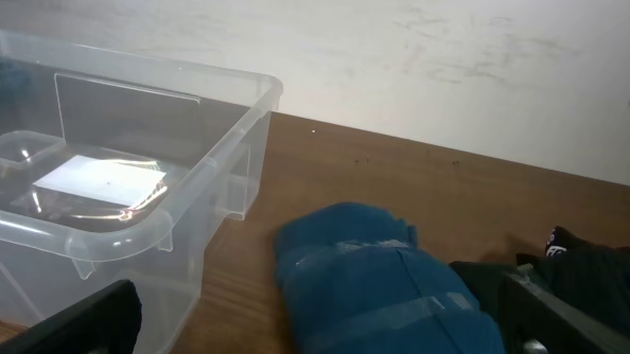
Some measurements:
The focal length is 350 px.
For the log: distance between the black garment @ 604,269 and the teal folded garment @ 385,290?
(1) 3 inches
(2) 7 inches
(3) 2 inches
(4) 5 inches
(2)
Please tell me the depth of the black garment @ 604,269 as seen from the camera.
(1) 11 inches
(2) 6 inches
(1)
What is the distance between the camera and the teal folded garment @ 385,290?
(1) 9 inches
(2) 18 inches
(1)
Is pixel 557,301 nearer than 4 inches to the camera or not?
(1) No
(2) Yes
(2)
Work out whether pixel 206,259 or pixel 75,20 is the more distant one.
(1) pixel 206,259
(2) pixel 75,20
(2)
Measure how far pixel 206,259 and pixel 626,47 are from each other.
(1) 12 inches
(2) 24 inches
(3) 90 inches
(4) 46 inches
(2)
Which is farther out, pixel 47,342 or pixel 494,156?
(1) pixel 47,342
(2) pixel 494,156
(2)
